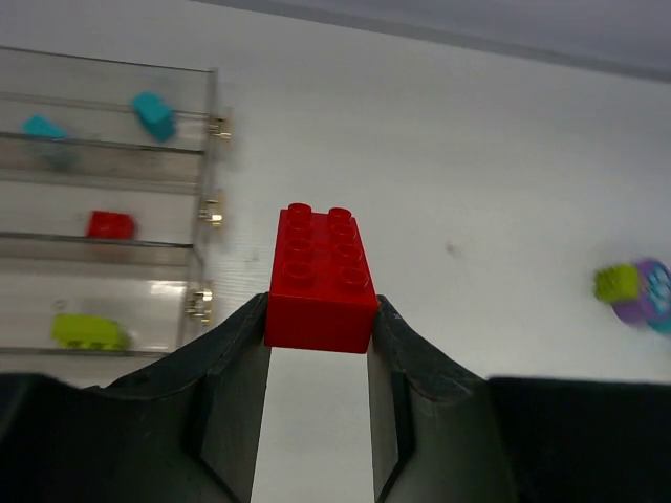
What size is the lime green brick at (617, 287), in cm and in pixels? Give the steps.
Real size: about 3.7 cm
Edge pixels: (617, 265), (617, 302)
Size in pixels = 302 - 265 = 37 px
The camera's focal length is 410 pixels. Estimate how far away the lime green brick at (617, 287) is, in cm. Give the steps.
Distance from the camera = focal length * real size / size in pixels = 410 * 3.7 / 37 = 41.0 cm
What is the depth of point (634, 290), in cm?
39.1
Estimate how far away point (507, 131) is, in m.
0.460
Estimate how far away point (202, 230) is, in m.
0.369
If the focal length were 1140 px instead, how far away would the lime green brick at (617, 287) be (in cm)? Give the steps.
Distance from the camera = focal length * real size / size in pixels = 1140 * 3.7 / 37 = 114.0 cm
